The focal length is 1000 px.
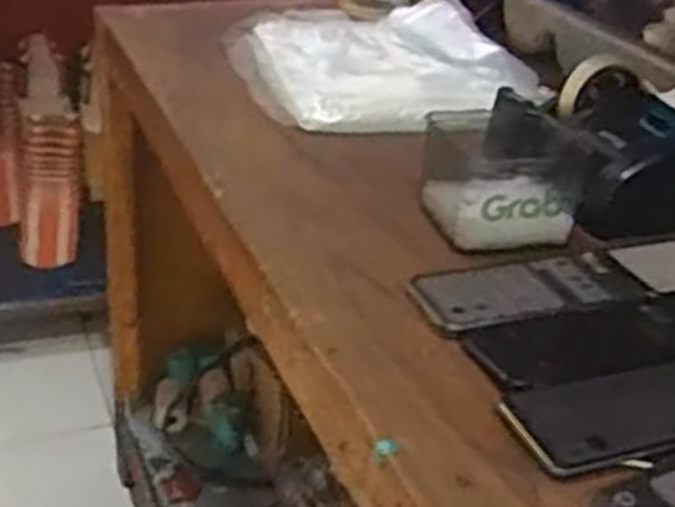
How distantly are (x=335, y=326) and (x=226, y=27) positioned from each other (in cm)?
63.9

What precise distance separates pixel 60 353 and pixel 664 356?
1532 mm

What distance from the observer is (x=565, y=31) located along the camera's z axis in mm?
1232

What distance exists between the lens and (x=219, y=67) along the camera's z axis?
114.5 centimetres

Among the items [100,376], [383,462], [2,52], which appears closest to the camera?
[383,462]

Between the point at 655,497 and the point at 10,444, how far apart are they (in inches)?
56.92

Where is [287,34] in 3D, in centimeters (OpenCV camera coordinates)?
(-6.1, -26.4, 122.0)

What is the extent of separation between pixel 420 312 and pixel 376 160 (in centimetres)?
26.6

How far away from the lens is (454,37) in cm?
115.0

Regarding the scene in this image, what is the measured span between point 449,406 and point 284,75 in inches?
23.17

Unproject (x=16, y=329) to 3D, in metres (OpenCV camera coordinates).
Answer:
(-0.641, 0.152, 1.990)

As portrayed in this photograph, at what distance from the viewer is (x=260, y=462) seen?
1488mm

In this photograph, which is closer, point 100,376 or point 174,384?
point 174,384

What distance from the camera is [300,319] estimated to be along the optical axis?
0.718m

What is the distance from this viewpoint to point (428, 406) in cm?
64.2

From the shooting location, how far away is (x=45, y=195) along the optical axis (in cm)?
198.2

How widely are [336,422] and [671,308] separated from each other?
0.274 meters

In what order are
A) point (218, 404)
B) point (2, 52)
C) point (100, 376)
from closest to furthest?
1. point (218, 404)
2. point (100, 376)
3. point (2, 52)

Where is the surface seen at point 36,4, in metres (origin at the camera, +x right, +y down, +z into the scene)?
(-0.644, -0.531, 2.153)

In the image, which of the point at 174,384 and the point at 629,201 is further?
the point at 174,384

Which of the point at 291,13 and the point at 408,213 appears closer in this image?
the point at 408,213

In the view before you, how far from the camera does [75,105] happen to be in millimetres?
2226

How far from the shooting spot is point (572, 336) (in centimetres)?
71.0
